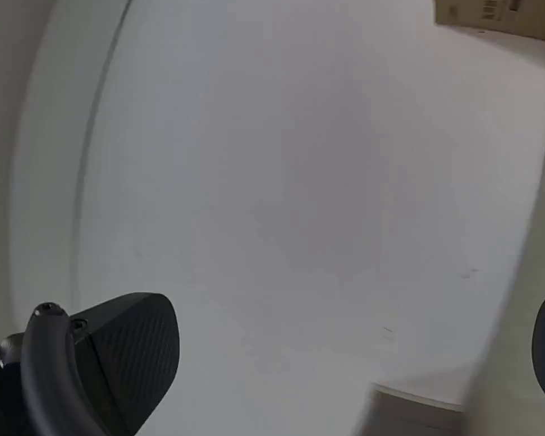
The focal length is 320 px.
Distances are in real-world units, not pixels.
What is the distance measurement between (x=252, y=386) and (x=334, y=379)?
1.460 feet

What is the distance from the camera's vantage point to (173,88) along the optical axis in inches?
62.24

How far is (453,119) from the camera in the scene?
37.99 inches

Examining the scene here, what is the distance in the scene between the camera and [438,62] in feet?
3.15

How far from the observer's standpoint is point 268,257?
1.38 meters

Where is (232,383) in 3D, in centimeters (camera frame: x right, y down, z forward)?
(-24.9, 87.0, 157.6)

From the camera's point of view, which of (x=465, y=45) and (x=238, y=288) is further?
(x=238, y=288)

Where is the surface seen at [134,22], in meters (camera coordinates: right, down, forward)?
(-0.998, -1.209, 1.763)

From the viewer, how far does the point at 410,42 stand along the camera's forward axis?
3.286 feet

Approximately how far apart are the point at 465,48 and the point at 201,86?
122.0 centimetres

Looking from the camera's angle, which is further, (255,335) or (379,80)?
(255,335)

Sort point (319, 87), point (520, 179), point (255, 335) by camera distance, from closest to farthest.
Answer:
point (520, 179) → point (319, 87) → point (255, 335)

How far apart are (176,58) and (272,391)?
176.0 cm

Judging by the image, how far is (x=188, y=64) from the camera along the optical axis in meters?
1.52

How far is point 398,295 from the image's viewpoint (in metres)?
1.13

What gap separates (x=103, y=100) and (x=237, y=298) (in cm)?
155.3

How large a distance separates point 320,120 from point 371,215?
16.68 inches

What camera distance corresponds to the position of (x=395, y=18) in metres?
1.01

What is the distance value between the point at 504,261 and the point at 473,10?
920mm

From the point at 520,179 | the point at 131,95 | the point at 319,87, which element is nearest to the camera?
the point at 520,179

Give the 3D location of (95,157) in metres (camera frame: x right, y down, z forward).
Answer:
(-1.222, -0.335, 1.981)

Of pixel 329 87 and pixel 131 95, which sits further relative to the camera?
pixel 131 95

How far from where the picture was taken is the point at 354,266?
47.36 inches
